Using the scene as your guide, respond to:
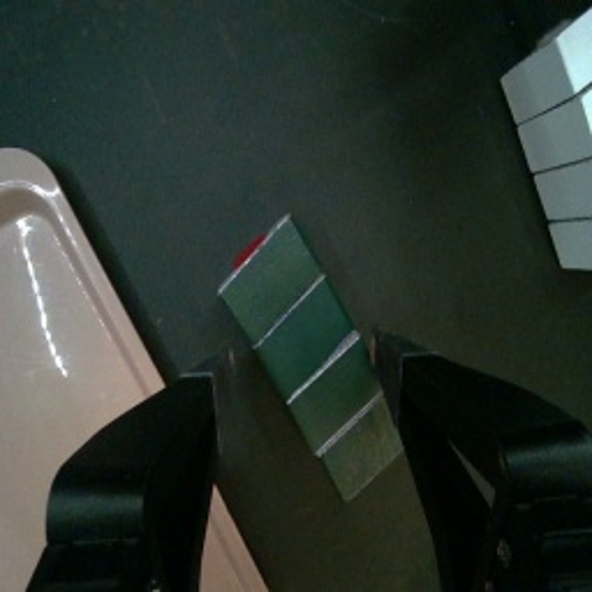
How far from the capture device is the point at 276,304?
0.16m

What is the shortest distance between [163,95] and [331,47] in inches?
3.24

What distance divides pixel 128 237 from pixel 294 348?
0.287 ft

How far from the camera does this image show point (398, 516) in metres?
0.20

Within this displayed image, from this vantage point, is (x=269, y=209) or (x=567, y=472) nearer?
(x=567, y=472)

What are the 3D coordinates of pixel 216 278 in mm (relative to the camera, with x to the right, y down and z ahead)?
(-39, -7, 176)

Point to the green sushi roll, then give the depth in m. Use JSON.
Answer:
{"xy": [301, 350], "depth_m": 0.163}

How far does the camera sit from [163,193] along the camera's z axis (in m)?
0.17

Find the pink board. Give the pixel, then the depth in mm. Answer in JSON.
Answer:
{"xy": [58, 301], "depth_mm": 164}

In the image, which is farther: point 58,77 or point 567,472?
point 58,77

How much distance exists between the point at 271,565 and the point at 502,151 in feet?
0.67

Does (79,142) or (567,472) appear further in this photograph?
(79,142)

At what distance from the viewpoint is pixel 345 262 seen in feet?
0.60

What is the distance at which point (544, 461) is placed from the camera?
0.07 metres

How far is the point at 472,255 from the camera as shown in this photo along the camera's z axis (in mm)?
192

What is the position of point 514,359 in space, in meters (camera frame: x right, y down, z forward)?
(0.121, 0.025, 0.199)

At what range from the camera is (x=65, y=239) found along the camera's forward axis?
0.16m

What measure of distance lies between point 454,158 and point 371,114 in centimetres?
4.8

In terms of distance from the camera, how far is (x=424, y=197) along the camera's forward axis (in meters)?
0.19
